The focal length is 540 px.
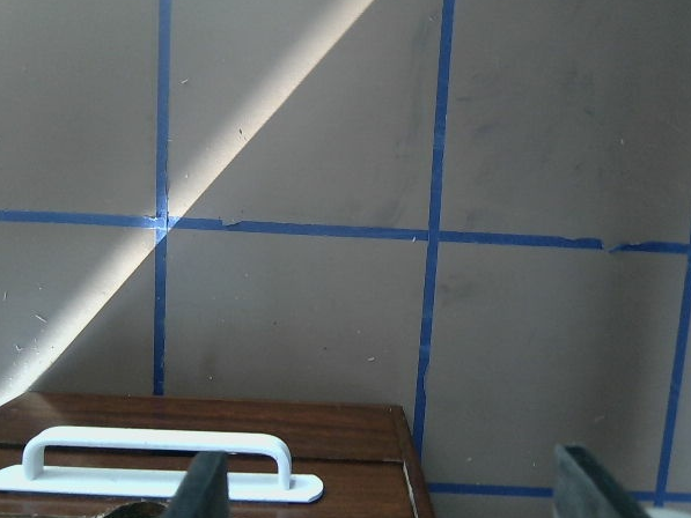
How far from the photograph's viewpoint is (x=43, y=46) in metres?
0.46

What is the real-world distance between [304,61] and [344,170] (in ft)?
0.32

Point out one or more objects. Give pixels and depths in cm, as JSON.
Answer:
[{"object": "handle", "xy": [154, 437], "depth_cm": 32.7}]

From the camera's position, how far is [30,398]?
466 mm

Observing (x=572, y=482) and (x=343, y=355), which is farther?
(x=343, y=355)

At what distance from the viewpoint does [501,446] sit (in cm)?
49.9

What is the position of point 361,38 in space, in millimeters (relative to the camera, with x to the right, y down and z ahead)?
(14, -187, 458)

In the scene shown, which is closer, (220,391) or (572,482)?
(572,482)

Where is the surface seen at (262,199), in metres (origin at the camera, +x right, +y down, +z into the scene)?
(-0.073, -0.052, 0.473)

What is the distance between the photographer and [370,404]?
0.49 metres

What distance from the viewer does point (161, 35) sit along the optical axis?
18.01 inches

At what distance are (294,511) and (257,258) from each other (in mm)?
228

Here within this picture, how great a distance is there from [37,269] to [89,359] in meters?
0.09

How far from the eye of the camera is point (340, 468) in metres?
0.37

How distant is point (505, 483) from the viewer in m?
0.50

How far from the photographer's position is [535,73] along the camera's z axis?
18.19 inches

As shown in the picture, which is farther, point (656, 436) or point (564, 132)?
point (656, 436)

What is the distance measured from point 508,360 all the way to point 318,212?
219 millimetres
